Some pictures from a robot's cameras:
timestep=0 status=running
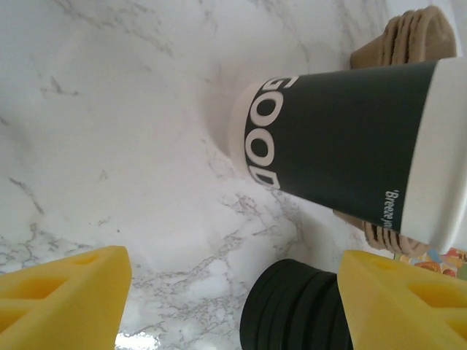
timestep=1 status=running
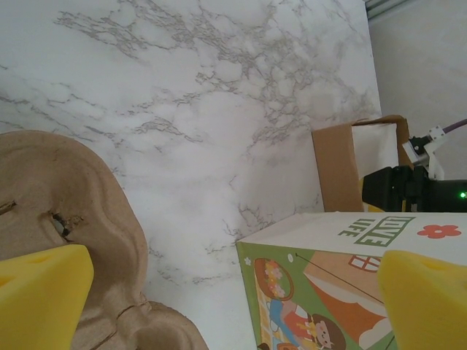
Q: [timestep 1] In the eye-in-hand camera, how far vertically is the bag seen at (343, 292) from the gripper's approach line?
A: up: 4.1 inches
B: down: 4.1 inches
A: B: down: 4.1 inches
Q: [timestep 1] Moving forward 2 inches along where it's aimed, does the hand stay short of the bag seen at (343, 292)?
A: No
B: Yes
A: B: Yes
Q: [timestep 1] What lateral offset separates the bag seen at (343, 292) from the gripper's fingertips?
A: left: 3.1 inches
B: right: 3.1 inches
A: B: right: 3.1 inches
